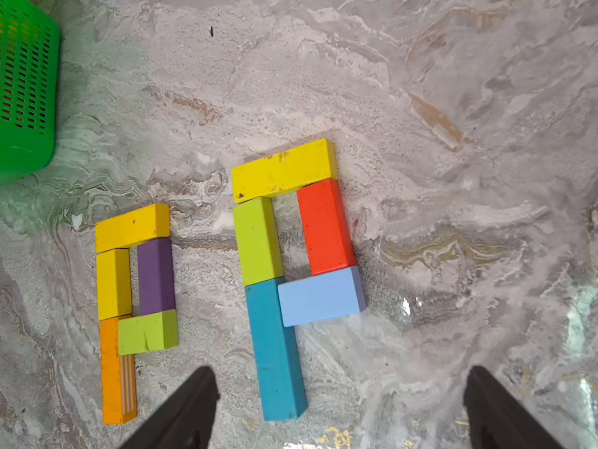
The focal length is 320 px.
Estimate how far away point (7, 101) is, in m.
0.352
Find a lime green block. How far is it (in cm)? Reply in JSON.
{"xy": [255, 226], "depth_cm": 25.1}
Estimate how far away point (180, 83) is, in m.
0.326
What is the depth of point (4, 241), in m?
0.433
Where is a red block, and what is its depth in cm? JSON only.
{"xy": [328, 239], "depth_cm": 22.4}
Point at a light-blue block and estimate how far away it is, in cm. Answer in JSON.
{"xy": [284, 400], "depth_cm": 22.5}
